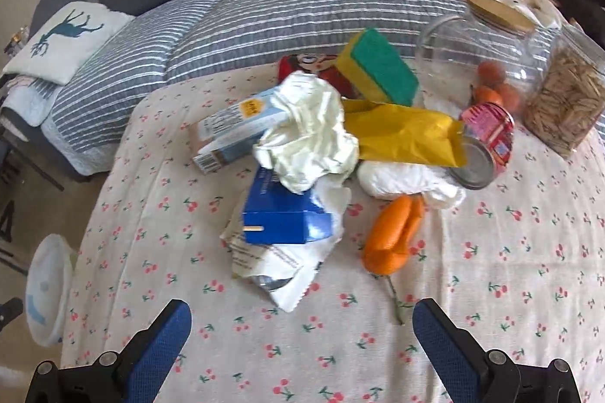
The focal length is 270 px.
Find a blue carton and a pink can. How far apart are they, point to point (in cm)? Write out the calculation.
Blue carton: at (284, 220), depth ~ 19.0 cm
Pink can: at (488, 138), depth ~ 19.6 cm
Difference in the image plane ~ 20.1 cm
Depth difference = 19.6 - 19.0 = 0.6 cm
Distance = sqrt(difference in the image plane**2 + depth difference**2) = sqrt(20.1**2 + 0.6**2) = 20.1 cm
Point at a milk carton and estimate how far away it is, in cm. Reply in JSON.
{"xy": [236, 129], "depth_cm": 23.9}
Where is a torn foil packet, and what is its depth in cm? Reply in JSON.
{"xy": [275, 272], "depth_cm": 19.2}
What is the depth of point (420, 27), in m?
0.276
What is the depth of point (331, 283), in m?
0.202
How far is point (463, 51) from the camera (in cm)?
20.5
